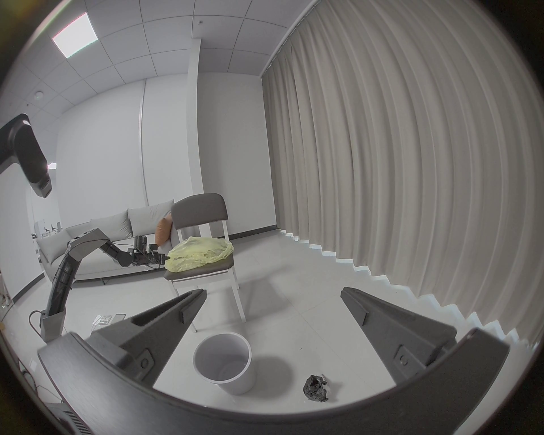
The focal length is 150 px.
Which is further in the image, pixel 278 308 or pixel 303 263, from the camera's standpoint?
pixel 303 263

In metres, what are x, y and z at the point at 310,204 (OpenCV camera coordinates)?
(0.454, -0.159, 1.666)

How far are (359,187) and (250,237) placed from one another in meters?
1.785

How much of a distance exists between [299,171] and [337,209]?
70.6 centimetres

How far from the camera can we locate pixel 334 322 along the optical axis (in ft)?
2.333

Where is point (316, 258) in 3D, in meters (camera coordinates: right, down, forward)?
(0.484, 0.432, 1.505)

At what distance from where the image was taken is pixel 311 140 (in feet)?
4.861

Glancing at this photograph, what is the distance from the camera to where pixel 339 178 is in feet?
3.941

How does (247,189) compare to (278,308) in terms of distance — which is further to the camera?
(247,189)

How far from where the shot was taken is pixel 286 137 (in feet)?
5.991

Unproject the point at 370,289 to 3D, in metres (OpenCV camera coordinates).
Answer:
(0.736, 0.531, 0.896)

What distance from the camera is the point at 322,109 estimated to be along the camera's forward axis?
47.93 inches

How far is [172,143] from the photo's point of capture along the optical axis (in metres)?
1.765

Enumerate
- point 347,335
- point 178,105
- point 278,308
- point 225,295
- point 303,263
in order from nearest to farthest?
point 347,335 → point 278,308 → point 225,295 → point 303,263 → point 178,105

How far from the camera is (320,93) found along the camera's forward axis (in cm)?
117.3

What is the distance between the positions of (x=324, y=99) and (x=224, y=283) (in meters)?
1.994

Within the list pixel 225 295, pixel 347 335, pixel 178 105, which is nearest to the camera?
pixel 347 335

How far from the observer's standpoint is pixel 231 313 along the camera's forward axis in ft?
2.886

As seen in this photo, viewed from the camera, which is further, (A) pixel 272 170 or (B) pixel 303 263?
(A) pixel 272 170

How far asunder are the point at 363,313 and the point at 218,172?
7.800ft

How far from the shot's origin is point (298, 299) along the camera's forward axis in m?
0.953

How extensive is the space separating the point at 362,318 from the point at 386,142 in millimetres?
1144

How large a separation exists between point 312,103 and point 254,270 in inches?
70.90
